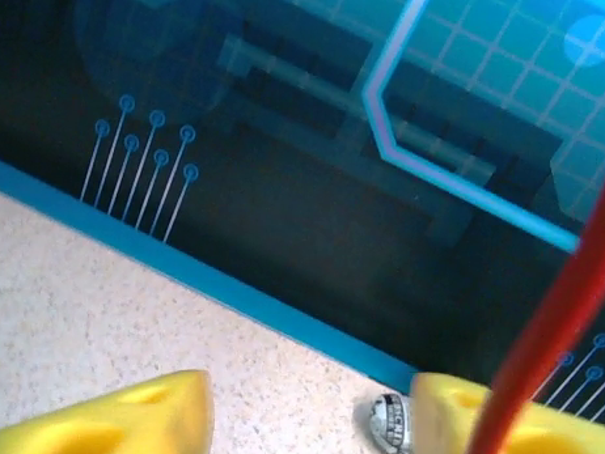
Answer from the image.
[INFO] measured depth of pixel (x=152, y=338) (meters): 0.45
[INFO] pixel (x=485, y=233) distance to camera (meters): 0.53
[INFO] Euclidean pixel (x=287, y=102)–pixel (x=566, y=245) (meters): 0.32
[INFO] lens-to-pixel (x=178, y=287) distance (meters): 0.53
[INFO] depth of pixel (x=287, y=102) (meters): 0.51
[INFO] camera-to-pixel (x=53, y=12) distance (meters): 0.52
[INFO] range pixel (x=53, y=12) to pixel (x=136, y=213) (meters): 0.23
